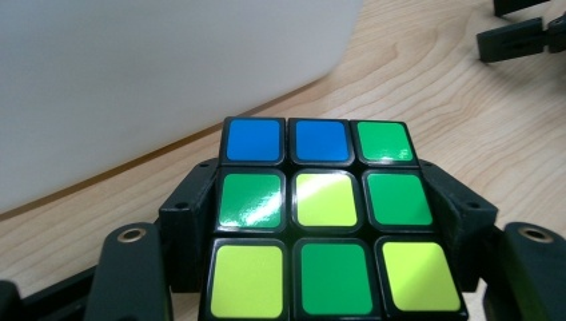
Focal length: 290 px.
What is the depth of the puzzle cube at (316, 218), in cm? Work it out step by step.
True size ≈ 5.8 cm
Endpoints: (212, 218), (434, 218)
Apparent size = 434 − 212 = 222 px
Depth = focal length × true size / apparent size = 290 × 5.8 / 222 = 7.6 cm
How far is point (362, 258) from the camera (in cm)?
6.8
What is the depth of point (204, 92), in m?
0.133
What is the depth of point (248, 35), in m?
0.121
